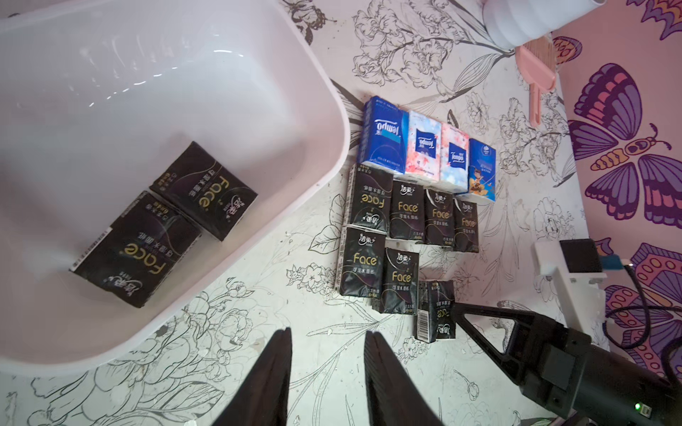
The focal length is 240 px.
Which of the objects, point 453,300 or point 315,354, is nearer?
point 315,354

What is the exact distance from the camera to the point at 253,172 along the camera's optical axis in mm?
225

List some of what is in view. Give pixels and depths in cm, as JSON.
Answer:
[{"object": "storage box", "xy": [258, 73], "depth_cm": 23.6}]

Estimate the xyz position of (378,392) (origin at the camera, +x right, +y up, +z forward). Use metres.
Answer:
(0.015, -0.053, 0.074)

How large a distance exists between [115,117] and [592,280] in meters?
0.431

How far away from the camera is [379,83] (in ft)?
0.984

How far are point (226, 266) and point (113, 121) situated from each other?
0.474ft

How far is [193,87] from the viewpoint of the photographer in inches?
8.33

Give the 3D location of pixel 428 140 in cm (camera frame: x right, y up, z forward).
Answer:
(11.7, 7.6, 28.4)

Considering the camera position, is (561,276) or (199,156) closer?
(199,156)

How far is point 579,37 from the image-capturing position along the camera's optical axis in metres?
0.494

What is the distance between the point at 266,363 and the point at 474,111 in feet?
1.403

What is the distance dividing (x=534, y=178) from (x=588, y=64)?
0.294 metres

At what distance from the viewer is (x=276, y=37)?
0.651 ft

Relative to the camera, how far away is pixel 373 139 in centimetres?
25.1

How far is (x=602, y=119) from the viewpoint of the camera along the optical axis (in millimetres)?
482

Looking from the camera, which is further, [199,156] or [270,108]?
[270,108]

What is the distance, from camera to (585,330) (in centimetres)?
20.9
